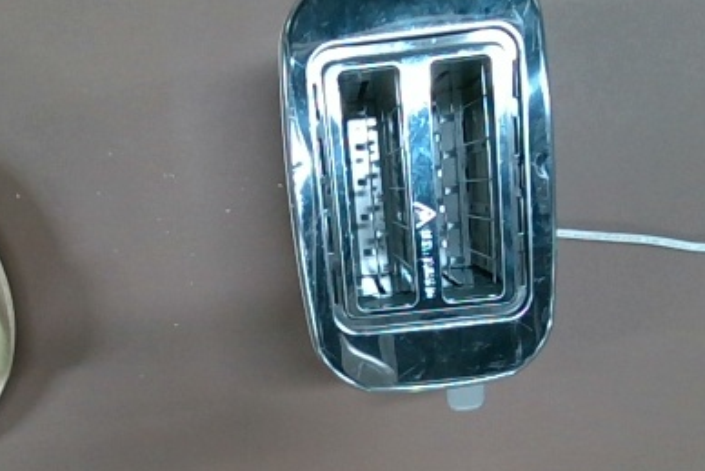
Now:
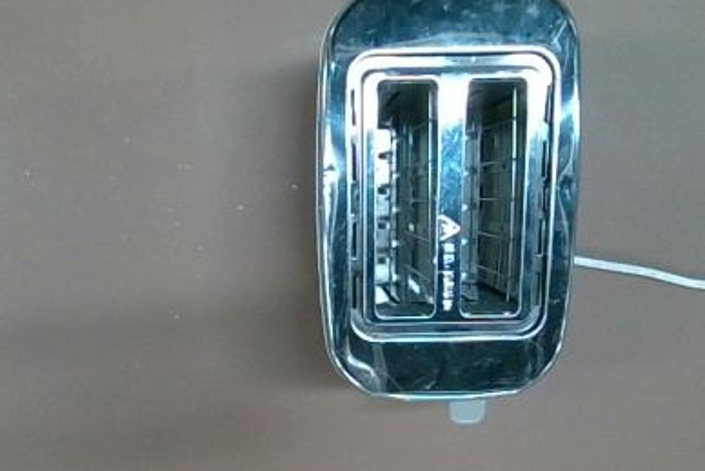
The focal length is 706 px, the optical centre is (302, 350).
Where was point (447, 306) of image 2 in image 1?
[430, 293]
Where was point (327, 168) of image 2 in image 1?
[296, 165]
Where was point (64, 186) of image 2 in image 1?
[54, 205]
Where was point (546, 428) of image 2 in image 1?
[557, 407]
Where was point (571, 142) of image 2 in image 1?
[542, 116]
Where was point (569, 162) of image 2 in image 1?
[542, 136]
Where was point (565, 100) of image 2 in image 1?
[532, 74]
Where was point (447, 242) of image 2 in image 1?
[424, 229]
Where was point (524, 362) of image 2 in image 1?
[514, 344]
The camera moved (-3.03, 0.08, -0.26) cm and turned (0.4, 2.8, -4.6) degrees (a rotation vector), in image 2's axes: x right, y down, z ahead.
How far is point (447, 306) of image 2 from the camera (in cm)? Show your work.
In image 1: (430, 293)
Lens distortion: small
Without the rotation = (430, 293) rotated by (-0.4, -2.8, 4.6) degrees = (399, 307)
Parallax in x = 399 − 447 = -48 px
Pixels from centre = 399 − 302 = 97 px
Depth = (focal length × move right − pixels from centre × move ahead) ÷ parallax = (706 × (-3.03) − 97 × (-0.26)) ÷ (-48) = (-2139.18 − (-25.22)) ÷ (-48) = -2113.96 ÷ (-48) = 44.0 cm
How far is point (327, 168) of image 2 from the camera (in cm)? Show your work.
In image 1: (296, 165)
Lens distortion: small
Without the rotation = (296, 165) rotated by (-0.4, -2.8, 4.6) degrees = (276, 169)
Parallax in x = 276 − 327 = -51 px
Pixels from centre = 276 − 302 = -26 px
Depth = (focal length × move right − pixels from centre × move ahead) ÷ parallax = (706 × (-3.03) − (-26) × (-0.26)) ÷ (-51) = (-2139.18 − 6.76) ÷ (-51) = -2145.94 ÷ (-51) = 42.1 cm
